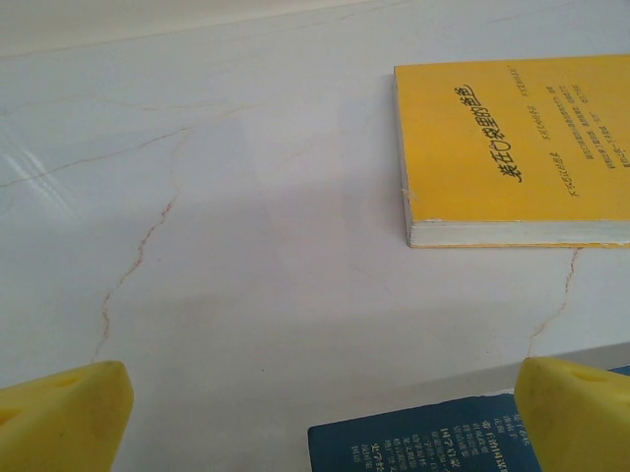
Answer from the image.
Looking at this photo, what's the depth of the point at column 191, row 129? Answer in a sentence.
The distance between the lens and the point at column 191, row 129 is 25.9cm.
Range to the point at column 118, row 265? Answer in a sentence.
The distance between the lens and the point at column 118, row 265 is 19.3cm.
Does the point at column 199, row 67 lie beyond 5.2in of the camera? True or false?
True
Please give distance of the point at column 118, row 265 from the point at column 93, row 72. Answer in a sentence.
The Euclidean distance from the point at column 118, row 265 to the point at column 93, row 72 measures 22.2cm.
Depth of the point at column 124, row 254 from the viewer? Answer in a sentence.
From the lens, the point at column 124, row 254 is about 19.7cm away.
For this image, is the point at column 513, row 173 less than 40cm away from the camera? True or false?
True
